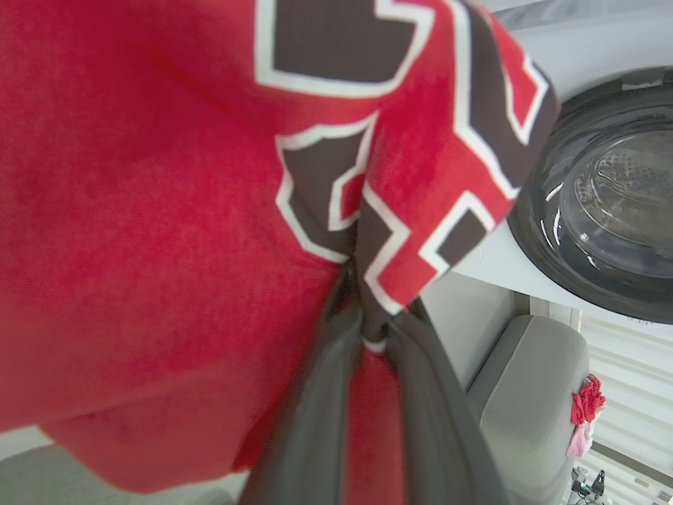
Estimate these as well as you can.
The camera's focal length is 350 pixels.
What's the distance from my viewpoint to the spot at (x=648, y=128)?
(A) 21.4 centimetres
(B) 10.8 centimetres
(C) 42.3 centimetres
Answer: (C)
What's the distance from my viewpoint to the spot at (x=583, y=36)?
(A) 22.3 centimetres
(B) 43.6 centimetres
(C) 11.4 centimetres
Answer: (B)
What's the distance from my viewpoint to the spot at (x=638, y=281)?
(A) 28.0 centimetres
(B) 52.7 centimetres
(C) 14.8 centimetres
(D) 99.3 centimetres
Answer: (B)
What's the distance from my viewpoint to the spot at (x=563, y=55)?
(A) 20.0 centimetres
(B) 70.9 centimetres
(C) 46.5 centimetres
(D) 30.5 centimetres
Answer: (C)
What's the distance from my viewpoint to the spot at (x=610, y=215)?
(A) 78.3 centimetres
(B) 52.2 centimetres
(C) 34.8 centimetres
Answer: (B)
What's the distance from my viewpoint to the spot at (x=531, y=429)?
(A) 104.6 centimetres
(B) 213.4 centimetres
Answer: (A)
